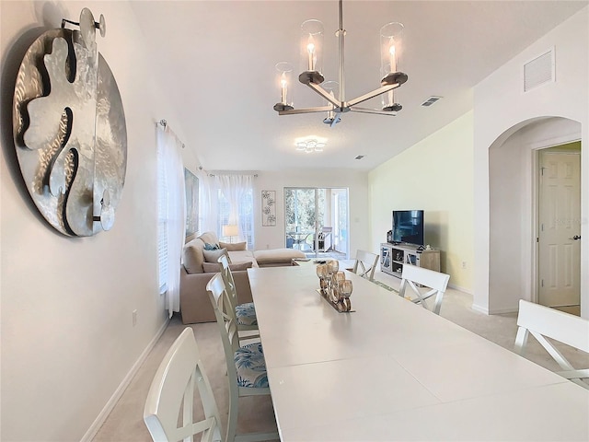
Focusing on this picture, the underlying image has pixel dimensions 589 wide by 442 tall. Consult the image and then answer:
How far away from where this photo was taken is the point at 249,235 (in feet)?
25.3

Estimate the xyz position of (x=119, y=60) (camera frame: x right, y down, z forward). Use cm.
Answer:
(-129, -118, 225)

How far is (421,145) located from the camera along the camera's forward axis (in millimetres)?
5770

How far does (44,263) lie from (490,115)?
4352mm

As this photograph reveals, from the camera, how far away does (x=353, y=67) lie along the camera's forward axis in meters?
3.30

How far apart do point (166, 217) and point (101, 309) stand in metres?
1.84

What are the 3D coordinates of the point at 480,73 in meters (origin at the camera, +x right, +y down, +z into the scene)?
(2.15, -1.71, 3.53)

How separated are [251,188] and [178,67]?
4490mm

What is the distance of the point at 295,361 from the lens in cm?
100

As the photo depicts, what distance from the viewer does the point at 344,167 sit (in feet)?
25.1

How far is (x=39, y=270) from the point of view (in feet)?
4.29

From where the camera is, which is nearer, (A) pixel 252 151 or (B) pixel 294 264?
(B) pixel 294 264

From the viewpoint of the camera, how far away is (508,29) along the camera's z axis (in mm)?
2775

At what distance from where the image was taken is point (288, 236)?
316 inches

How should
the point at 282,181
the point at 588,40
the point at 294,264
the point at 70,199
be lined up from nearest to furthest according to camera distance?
the point at 70,199, the point at 588,40, the point at 294,264, the point at 282,181

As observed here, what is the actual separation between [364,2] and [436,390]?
275 centimetres

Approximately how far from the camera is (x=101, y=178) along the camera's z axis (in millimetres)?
1788

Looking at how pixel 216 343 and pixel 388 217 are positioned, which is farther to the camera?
pixel 388 217

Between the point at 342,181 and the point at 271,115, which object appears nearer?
the point at 271,115

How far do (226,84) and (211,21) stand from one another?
1009mm

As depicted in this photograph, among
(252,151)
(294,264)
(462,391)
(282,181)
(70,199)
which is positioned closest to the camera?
(462,391)

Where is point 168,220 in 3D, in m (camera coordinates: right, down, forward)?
(-1.47, -0.01, 3.57)

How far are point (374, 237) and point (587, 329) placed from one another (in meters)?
6.80
